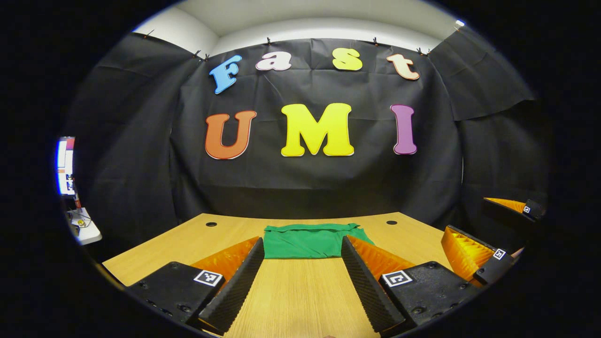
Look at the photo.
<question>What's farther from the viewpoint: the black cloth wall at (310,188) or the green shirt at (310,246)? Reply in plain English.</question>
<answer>The black cloth wall is the farther one.</answer>
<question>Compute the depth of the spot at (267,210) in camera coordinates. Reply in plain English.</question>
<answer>The spot at (267,210) sits about 26.6 in away.</answer>
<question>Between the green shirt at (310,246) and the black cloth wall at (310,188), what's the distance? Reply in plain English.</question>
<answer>Best guess: 12.6 in.</answer>
